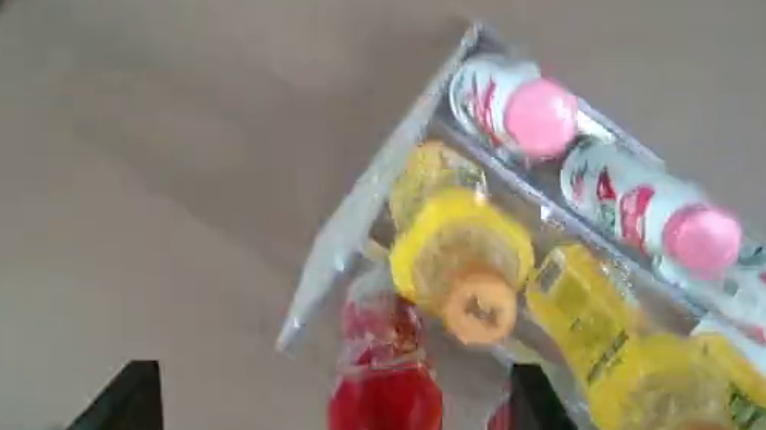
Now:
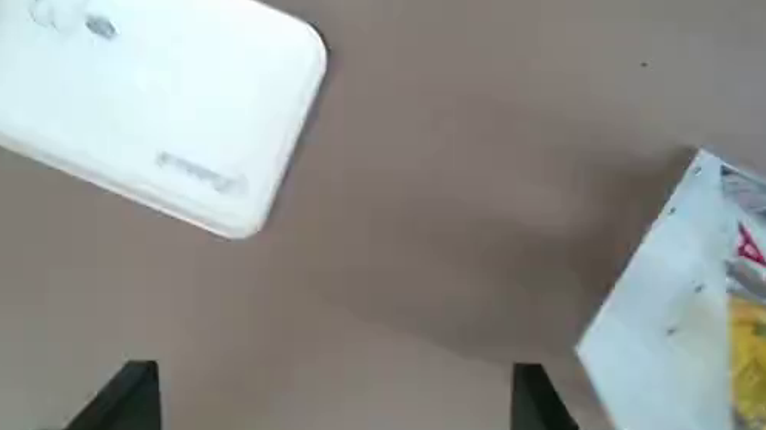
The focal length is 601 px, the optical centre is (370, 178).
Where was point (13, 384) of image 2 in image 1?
out of view
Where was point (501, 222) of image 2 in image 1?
[252, 62]
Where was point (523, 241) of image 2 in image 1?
[272, 89]
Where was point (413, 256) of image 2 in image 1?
[151, 82]
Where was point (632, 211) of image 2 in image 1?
[394, 80]
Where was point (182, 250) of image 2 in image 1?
out of view
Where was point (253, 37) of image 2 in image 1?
out of view
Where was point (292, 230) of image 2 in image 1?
[23, 22]
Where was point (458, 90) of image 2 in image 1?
out of view
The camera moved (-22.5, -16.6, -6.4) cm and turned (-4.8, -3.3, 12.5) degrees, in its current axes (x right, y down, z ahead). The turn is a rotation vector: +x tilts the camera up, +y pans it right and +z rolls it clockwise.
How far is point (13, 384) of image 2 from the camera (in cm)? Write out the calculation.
Same point in image 1: out of view, so can't triangulate
Estimated depth ≈ 66.2 cm
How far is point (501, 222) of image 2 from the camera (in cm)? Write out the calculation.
Same point in image 1: (252, 62)
Lens distortion: small
Corrected for the turn = (252, 62) rotated by (4.8, 3.3, -12.5) degrees = (258, 36)
Shift in x = 258 - 501 = -243 px
Pixels from centre = 258 - 370 = -112 px
Depth = (focal length × move right - pixels from centre × move ahead) / shift = (601 × (-22.5) - (-112) × (-6.4)) / (-243) = (-13522.5 - 716.8) / (-243) = -14239.3 / (-243) = 58.6 cm
